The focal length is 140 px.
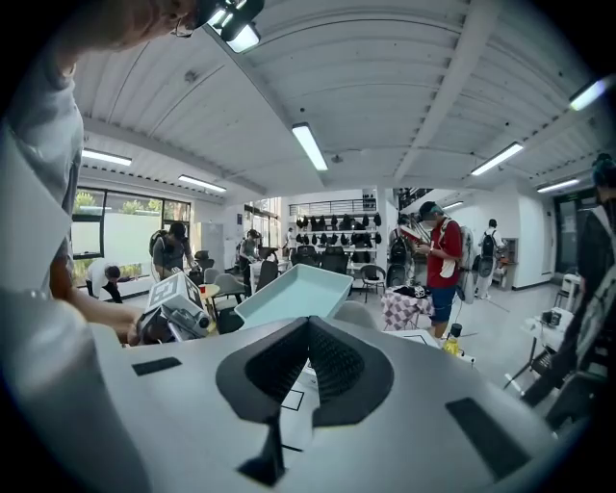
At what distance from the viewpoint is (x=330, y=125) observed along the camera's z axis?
1.776 metres

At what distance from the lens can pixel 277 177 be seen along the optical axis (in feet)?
11.667

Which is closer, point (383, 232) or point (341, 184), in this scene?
point (383, 232)

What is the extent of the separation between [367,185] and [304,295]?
3.961 m

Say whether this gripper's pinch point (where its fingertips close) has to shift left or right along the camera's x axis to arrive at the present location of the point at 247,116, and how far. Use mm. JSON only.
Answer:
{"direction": "left", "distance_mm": 806}

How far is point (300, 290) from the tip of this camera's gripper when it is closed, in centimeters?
24.8

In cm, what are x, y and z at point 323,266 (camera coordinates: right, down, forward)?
(28.3, 38.6, 269.6)

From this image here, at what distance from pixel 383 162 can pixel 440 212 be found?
86.44 inches

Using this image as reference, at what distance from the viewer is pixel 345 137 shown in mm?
2035

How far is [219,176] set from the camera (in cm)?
280.2

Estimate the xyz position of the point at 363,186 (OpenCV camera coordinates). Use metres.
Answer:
(1.459, -1.587, 3.603)

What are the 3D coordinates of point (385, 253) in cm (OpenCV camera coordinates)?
(186.9, 19.6, 330.7)

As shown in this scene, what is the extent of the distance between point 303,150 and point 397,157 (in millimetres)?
1903

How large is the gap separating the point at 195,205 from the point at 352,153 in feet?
15.526

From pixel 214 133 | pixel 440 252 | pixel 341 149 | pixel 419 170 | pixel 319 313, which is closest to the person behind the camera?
pixel 319 313

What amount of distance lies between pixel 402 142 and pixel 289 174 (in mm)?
2573

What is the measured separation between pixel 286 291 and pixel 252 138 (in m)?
2.614

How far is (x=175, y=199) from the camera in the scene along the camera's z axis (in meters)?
3.446

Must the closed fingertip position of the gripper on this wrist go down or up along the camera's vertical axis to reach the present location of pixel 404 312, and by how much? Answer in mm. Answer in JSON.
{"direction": "down", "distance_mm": 607}

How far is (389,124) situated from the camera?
1.614m

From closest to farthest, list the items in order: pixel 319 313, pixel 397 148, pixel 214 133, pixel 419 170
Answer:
1. pixel 319 313
2. pixel 214 133
3. pixel 397 148
4. pixel 419 170

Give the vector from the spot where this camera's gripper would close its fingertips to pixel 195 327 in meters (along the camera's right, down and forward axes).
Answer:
(-0.166, 0.073, 0.066)

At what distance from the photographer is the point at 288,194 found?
4253mm

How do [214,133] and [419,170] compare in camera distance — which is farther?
[419,170]

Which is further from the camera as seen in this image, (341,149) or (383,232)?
(383,232)

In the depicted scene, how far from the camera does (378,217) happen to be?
2979mm

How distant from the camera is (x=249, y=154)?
2.433 meters
